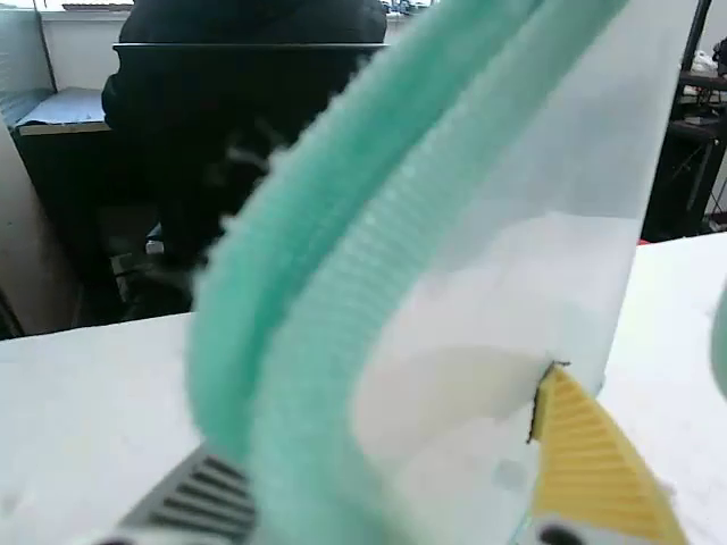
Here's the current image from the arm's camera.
The distance between the camera and pixel x=36, y=281 comes out to 106.1 centimeters.
Measured from the camera, pixel x=35, y=30 is 145.7 centimeters away.
Measured from the camera, pixel x=693, y=383 is 42.5 centimeters away.
Looking at pixel x=297, y=40 and pixel x=86, y=91, the camera sits closer to pixel x=297, y=40.
